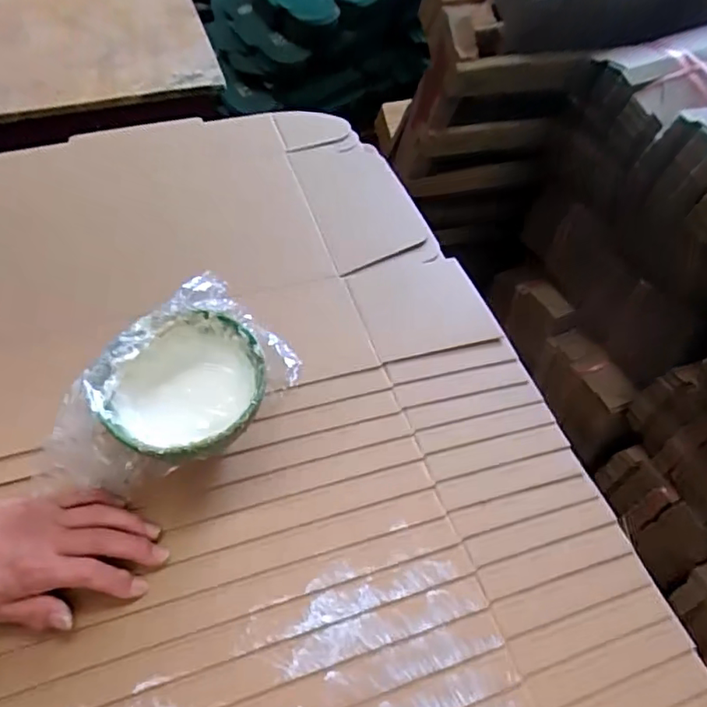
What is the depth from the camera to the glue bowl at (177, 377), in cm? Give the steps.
Edge pixels: (120, 442), (256, 340)
True size across the view: about 14.3 cm
Size in the image = sqrt((256 - 120)^2 + (442 - 340)^2) = 170 px
Focal length: about 560 px
Depth = focal length * true size / size in the image = 560 * 14.3 / 170 = 47.1 cm
